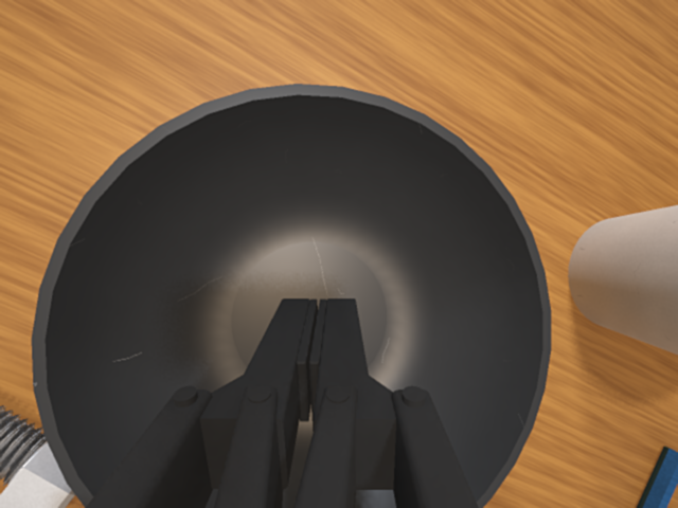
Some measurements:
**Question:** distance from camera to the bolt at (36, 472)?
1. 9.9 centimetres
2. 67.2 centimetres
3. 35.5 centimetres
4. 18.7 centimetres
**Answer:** 1. 9.9 centimetres

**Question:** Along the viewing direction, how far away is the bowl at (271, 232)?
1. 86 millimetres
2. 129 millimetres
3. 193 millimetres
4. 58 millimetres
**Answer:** 2. 129 millimetres

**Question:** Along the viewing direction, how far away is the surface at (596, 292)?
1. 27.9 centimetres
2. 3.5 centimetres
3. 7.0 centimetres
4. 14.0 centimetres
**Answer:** 4. 14.0 centimetres

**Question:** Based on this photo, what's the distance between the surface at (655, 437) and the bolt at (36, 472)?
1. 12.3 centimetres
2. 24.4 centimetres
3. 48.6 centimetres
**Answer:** 2. 24.4 centimetres

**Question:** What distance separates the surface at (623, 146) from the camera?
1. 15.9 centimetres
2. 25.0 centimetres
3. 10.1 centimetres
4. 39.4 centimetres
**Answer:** 1. 15.9 centimetres

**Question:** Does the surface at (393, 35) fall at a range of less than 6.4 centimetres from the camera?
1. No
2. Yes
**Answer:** 1. No

